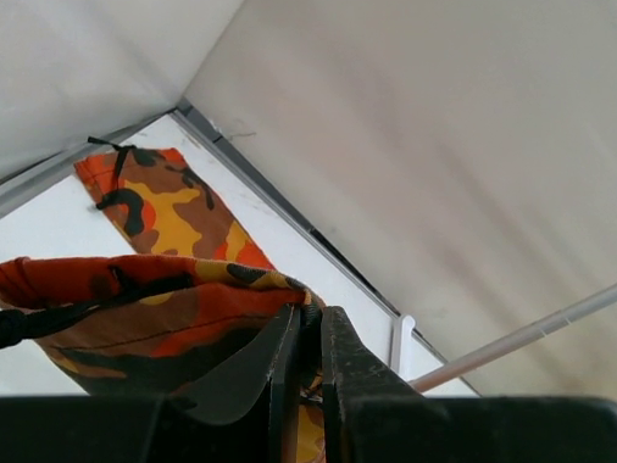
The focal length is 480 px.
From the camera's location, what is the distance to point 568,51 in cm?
64.4

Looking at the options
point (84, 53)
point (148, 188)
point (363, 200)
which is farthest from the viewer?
point (363, 200)

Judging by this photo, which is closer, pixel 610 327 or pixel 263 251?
pixel 263 251

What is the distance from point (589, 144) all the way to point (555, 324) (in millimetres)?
289

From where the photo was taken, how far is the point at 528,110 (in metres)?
0.693

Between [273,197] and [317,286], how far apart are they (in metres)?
0.183

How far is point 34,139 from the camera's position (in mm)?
543

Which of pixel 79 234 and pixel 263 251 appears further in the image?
pixel 263 251

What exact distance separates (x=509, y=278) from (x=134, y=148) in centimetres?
65.2

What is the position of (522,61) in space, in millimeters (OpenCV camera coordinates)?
(299, -237, 664)

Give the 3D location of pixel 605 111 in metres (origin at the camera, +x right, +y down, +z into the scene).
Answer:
(0.424, -0.172, 0.669)

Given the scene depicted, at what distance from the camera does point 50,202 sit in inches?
20.81

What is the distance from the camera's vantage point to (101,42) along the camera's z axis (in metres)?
0.491

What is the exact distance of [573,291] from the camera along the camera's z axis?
2.697ft

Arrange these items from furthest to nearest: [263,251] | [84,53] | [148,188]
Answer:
1. [263,251]
2. [148,188]
3. [84,53]

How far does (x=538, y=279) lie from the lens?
0.827 meters

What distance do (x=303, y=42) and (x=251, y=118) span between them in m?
0.153

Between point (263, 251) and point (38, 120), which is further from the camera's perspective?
point (263, 251)

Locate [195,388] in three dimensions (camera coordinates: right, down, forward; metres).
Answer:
(-0.020, 0.027, 0.082)

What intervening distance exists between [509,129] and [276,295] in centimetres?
67.3

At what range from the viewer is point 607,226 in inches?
29.43

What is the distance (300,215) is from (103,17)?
48.7 cm

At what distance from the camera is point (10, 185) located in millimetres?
549
